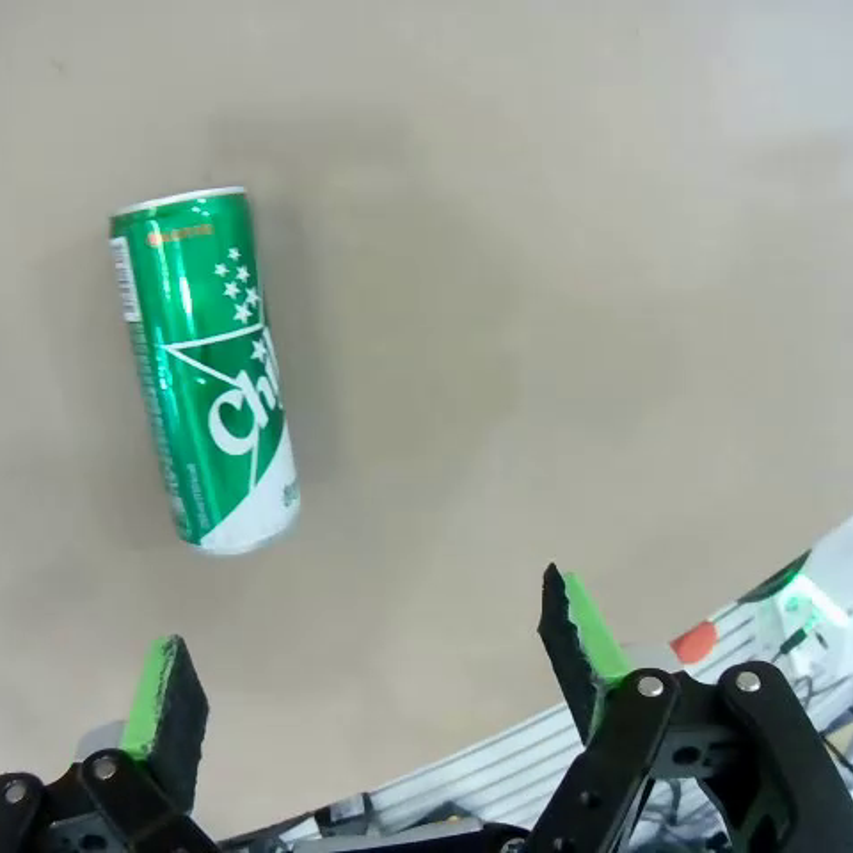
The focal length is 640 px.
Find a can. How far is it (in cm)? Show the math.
Pixel: (205, 395)
Edges: (142, 386), (277, 361)
Apparent span = √((277 − 142)² + (386 − 361)²) = 137 px
Real span ≈ 4.9 cm
Distance = focal length × real span ÷ apparent span = 640 × 4.9 ÷ 137 = 22.9 cm
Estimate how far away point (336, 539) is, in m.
0.301
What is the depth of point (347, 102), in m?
0.235
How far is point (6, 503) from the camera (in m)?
0.273
